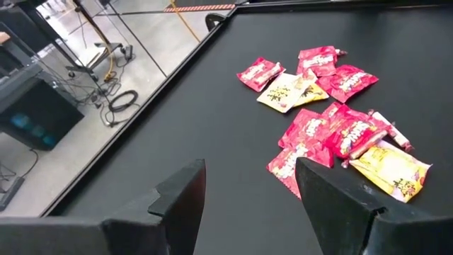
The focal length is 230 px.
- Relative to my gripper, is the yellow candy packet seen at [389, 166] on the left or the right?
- right
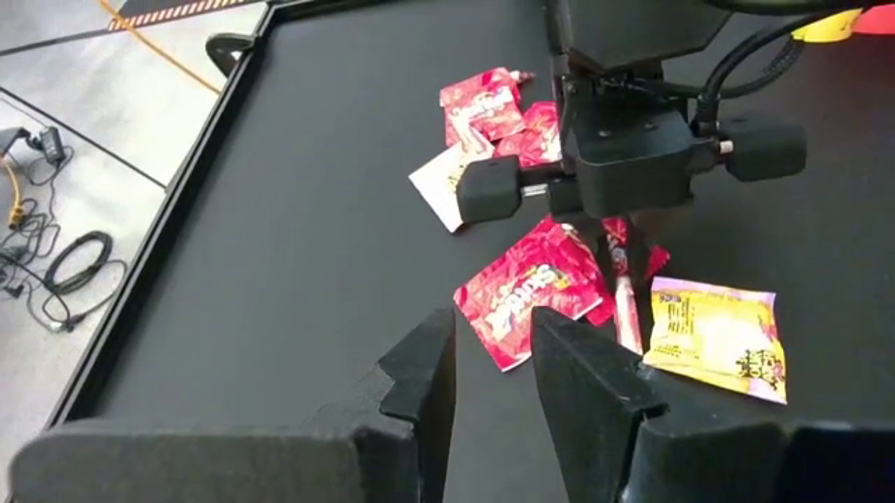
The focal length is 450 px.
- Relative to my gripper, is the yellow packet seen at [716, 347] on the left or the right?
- right
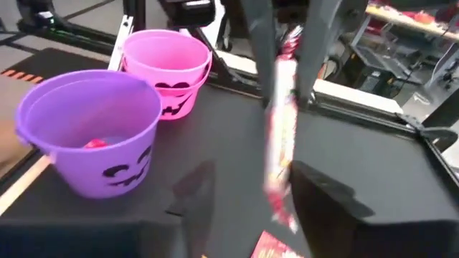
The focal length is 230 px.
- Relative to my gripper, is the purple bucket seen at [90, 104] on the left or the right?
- left
